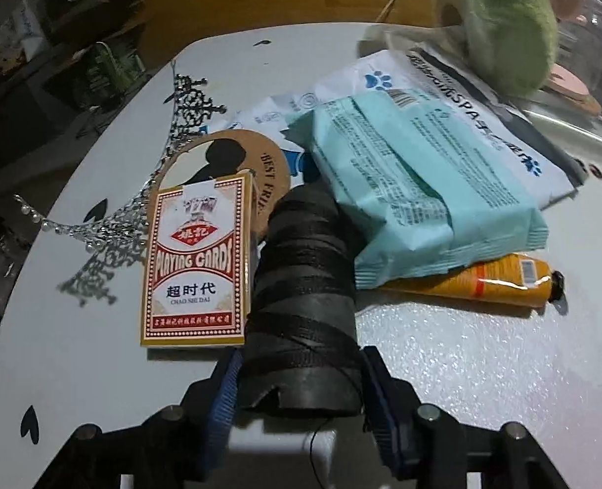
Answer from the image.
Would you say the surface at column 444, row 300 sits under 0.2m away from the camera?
yes
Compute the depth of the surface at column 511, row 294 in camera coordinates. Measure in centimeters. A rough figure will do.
12cm
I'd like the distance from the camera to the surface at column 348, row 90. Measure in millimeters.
218mm
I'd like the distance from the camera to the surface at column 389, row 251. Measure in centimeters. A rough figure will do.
11cm
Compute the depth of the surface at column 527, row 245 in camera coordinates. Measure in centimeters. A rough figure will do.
13cm
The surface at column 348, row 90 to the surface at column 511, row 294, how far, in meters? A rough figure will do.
0.19m
